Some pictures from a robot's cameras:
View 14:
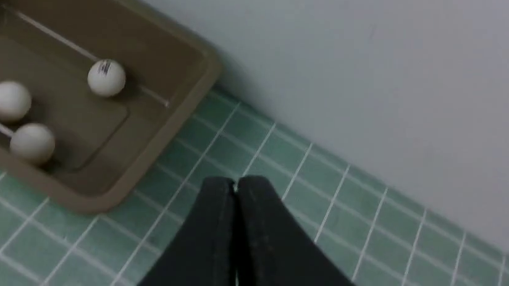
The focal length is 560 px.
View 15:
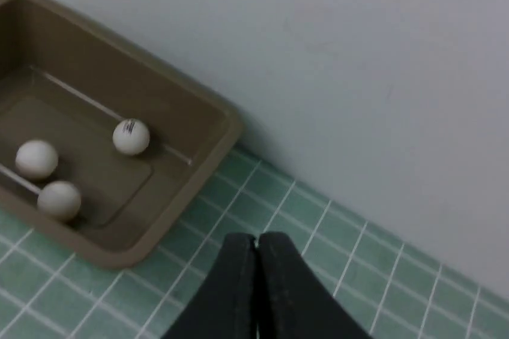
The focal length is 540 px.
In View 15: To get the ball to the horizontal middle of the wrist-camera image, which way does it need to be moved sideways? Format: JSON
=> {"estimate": "right"}
